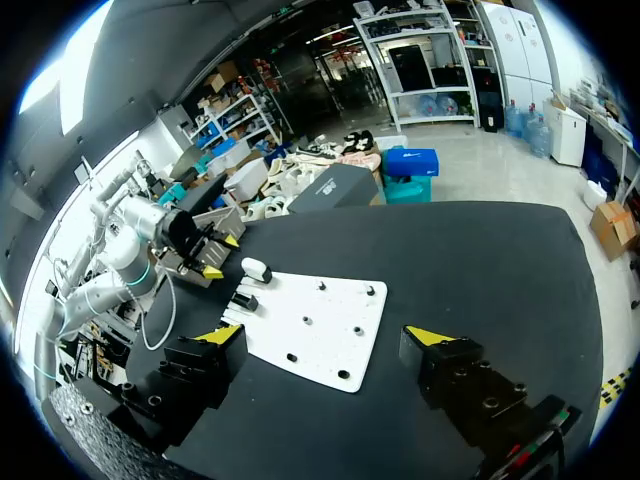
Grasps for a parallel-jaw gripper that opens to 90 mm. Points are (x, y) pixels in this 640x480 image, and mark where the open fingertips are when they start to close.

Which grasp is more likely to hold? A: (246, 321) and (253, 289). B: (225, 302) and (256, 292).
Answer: A

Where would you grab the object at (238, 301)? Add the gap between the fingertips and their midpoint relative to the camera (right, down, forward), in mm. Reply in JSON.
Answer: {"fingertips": [[232, 309], [266, 298]], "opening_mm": 84, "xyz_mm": [-139, 98, 362]}

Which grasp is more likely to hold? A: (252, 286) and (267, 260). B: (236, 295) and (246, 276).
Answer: A

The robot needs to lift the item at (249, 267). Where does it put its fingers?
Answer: [[242, 277], [279, 266]]

